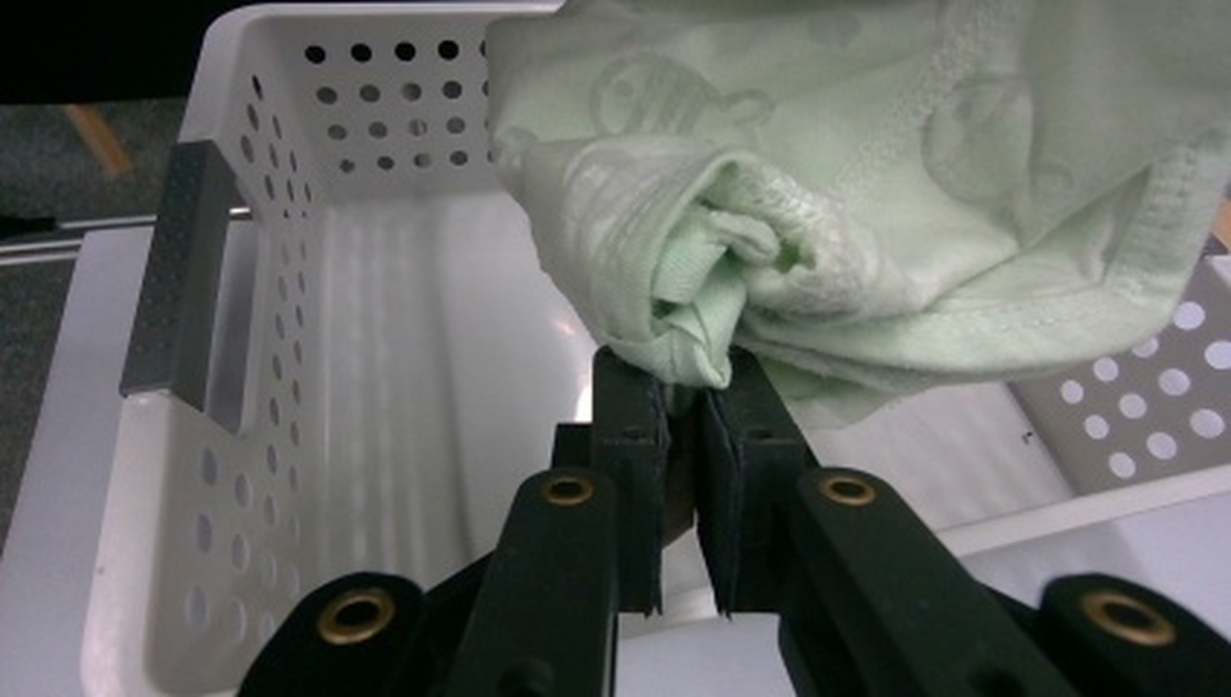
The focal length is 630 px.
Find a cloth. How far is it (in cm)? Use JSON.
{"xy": [884, 190], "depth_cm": 9.2}
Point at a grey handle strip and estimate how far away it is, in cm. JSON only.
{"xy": [172, 326], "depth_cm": 13.7}
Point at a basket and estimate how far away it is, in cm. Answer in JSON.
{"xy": [355, 370], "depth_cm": 22.6}
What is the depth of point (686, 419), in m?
0.096
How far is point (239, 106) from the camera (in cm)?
18.7
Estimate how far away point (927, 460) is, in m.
0.232
